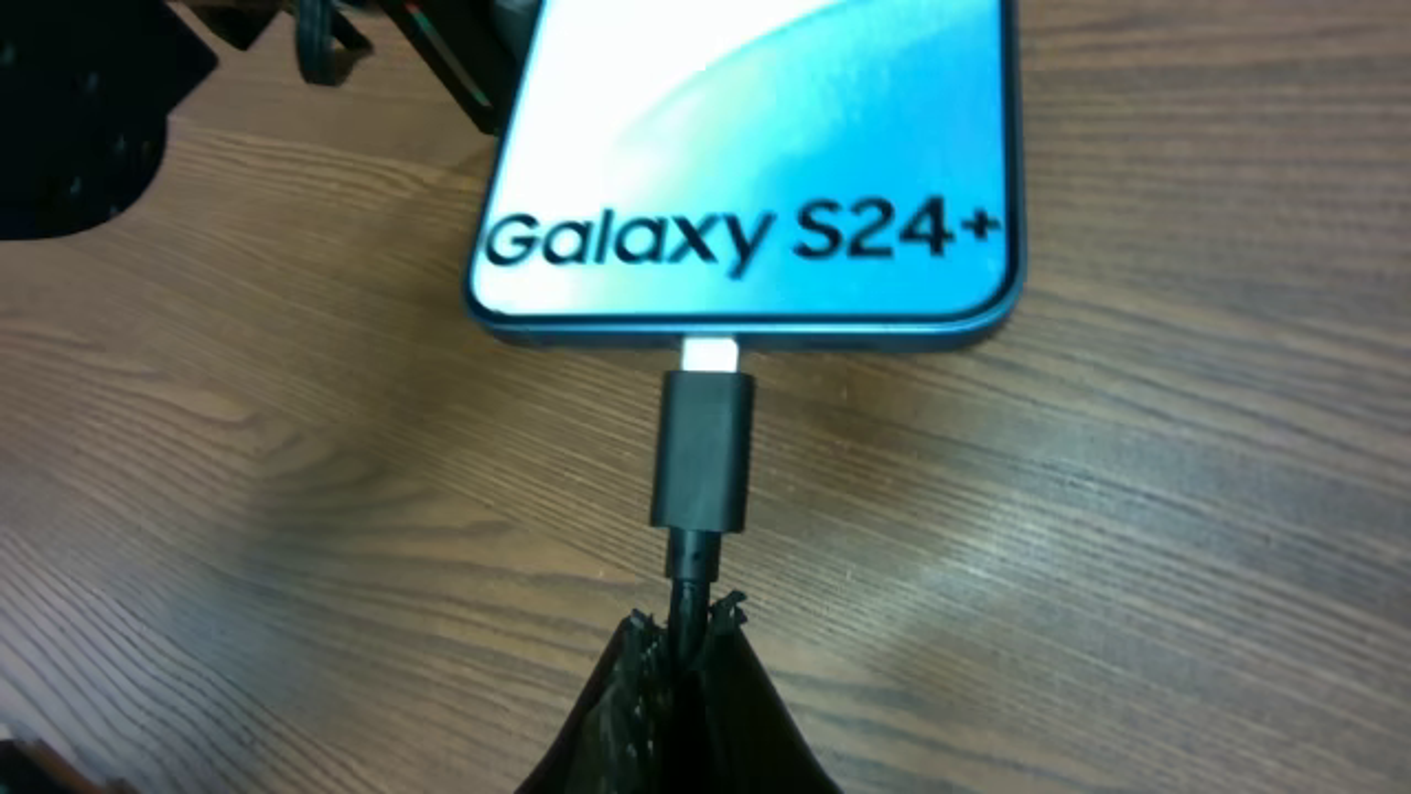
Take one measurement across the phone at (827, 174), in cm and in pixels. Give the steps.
Actual size ~ 7.1 cm
Opposite edges: (494, 174), (1021, 174)
Apparent size = 1021 - 494 = 527 px
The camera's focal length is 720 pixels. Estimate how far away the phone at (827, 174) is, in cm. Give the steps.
Depth = focal length * actual size / apparent size = 720 * 7.1 / 527 = 9.7 cm
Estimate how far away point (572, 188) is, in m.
0.099
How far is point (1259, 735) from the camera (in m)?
0.211
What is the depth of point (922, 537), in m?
0.258
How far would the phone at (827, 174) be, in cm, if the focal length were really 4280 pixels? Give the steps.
Depth = focal length * actual size / apparent size = 4280 * 7.1 / 527 = 57.7 cm
